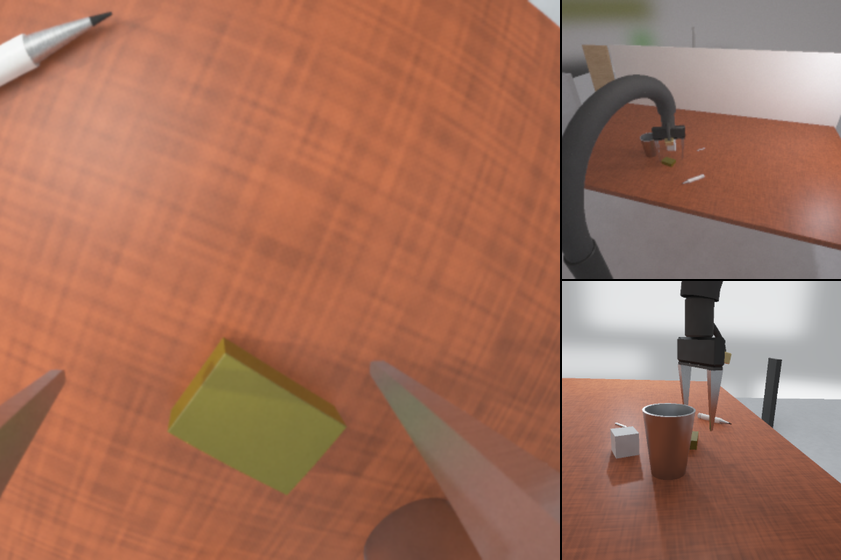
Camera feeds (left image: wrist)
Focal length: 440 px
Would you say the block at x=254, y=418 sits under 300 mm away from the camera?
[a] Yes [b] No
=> a
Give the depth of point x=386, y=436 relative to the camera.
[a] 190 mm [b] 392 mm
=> a
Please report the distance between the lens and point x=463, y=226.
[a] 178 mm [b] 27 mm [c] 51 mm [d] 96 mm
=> a
